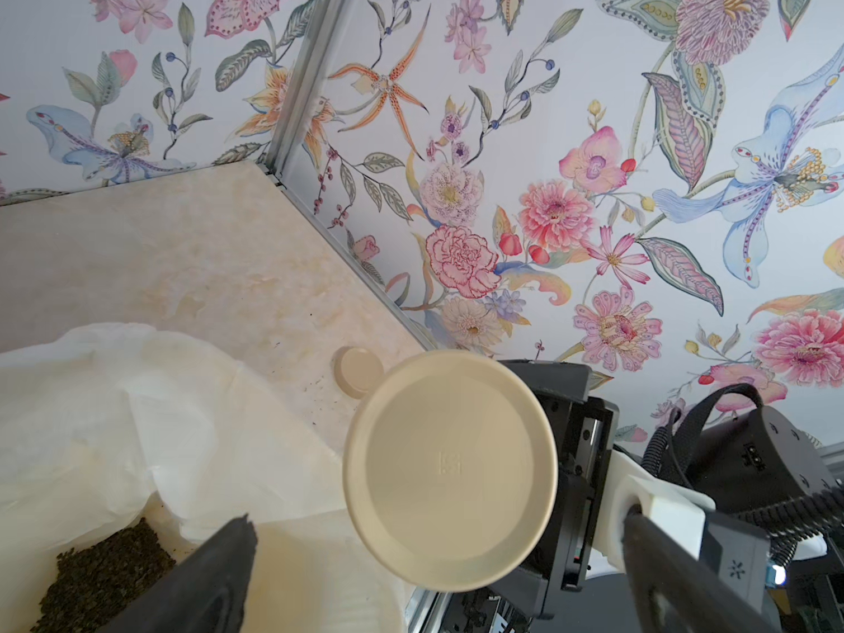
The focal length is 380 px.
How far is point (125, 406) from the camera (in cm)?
22.8
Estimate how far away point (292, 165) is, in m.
0.80
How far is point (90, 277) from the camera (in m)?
0.48
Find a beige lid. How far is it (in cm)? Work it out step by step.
Location: (452, 462)
Opposite edges: (343, 471), (556, 471)
Size in pixels = 556 - 343 = 213 px
Real size: about 7.5 cm
Distance = focal length * real size / size in pixels = 380 * 7.5 / 213 = 13.4 cm
